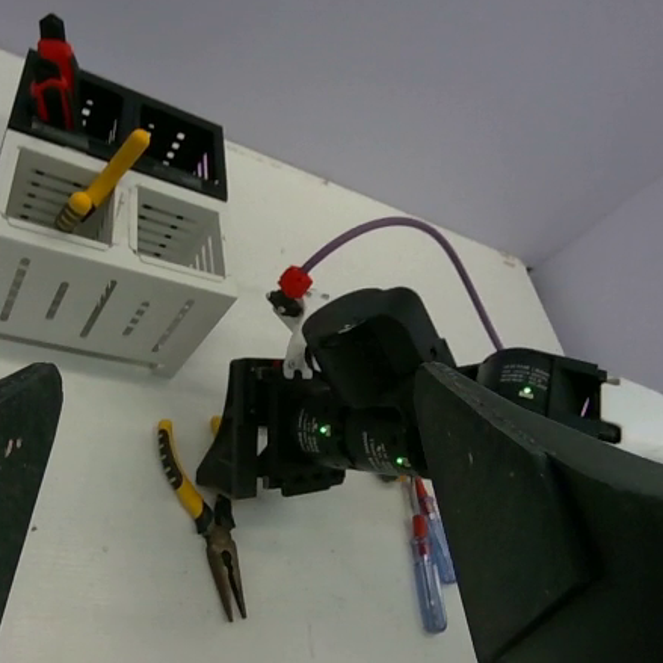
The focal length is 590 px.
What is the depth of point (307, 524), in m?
0.522
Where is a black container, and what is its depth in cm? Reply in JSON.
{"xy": [186, 153], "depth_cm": 57.8}
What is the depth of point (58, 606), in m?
0.389
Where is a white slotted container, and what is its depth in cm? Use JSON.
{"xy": [136, 286], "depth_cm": 42.7}
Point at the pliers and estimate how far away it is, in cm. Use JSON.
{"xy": [213, 523], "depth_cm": 46.8}
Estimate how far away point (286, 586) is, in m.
0.478
